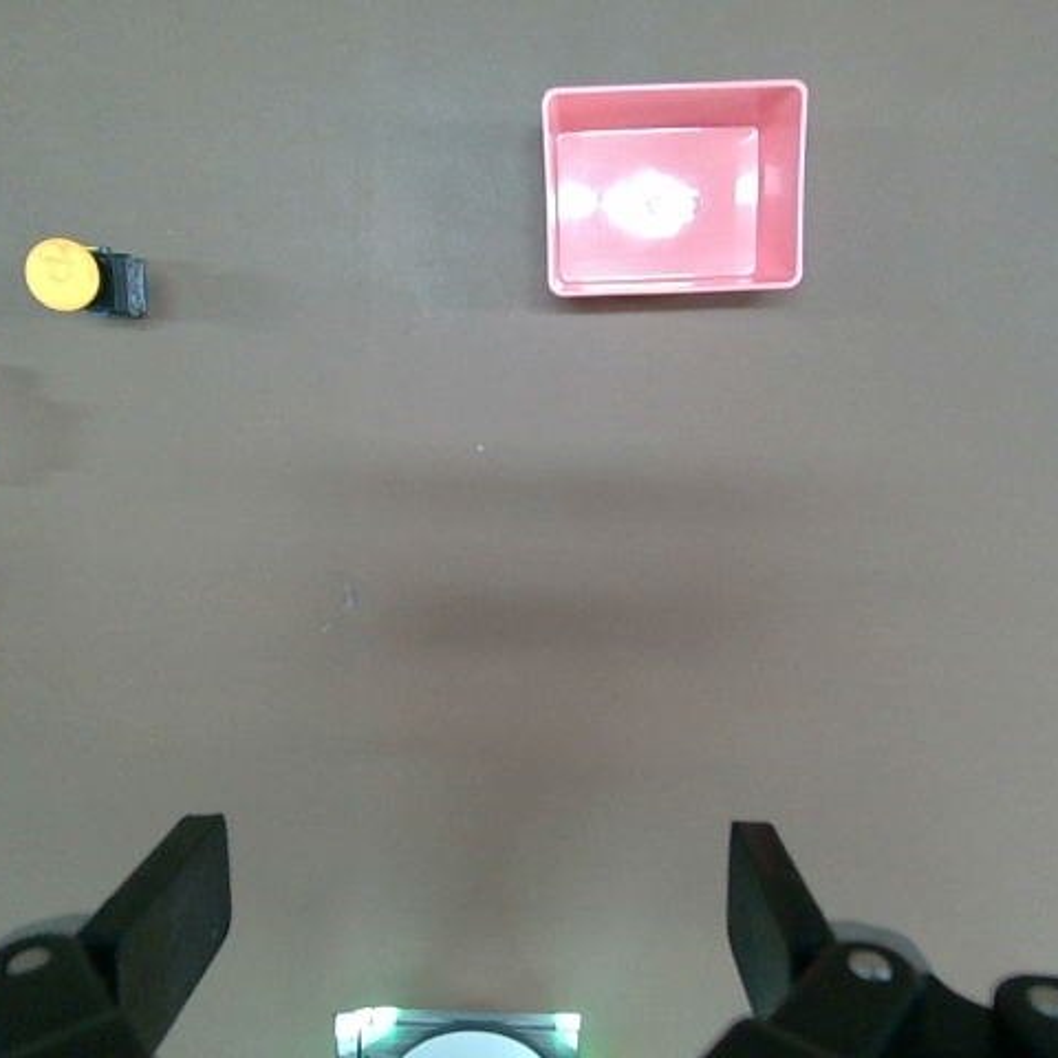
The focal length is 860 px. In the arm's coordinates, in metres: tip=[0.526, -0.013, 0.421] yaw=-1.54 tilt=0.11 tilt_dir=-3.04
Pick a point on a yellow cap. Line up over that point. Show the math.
Yellow cap: pixel (60, 270)
Going straight down, the gripper lands at: (515, 482)
Gap right in the picture ≈ -0.246 m
Gap up in the picture ≈ 0.137 m
Picture right, in the arm's axes = (cos(yaw), sin(yaw)) = (cos(-1.54), sin(-1.54)) = (0.031, -1.000)
Picture up, in the arm's axes = (-sin(yaw), cos(yaw)) = (1.000, 0.031)
Move = gap right × picture right + gap up × picture up = -0.246 × (0.031, -1.000) + 0.137 × (1.000, 0.031) = (0.129, 0.250) m
Goal = tip + move = (0.526, -0.013) + (0.129, 0.250) = (0.655, 0.237) m
Distance to move = √(0.129² + 0.250²) = 0.281 m
Lined up already (within 0.02 m)? 0.281 ≥ 0.02, so no
